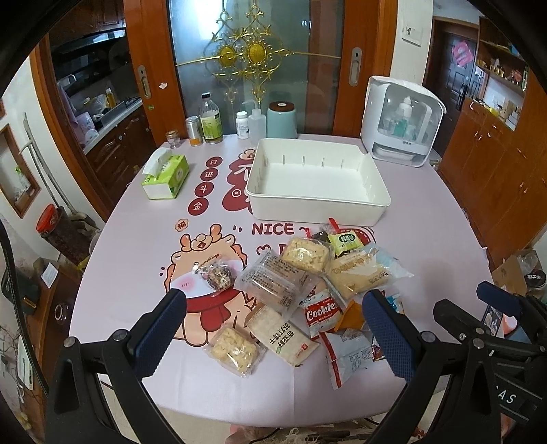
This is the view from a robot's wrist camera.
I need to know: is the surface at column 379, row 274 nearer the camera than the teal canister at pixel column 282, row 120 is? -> yes
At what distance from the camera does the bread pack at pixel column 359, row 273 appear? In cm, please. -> approximately 35.0 centimetres
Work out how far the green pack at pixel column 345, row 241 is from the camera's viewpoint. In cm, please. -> approximately 42.0 centimetres
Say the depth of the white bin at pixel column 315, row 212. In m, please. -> approximately 0.442 metres
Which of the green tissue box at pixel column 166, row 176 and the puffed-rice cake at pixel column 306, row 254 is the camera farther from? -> the green tissue box
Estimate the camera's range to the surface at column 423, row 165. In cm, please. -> approximately 65.8 centimetres
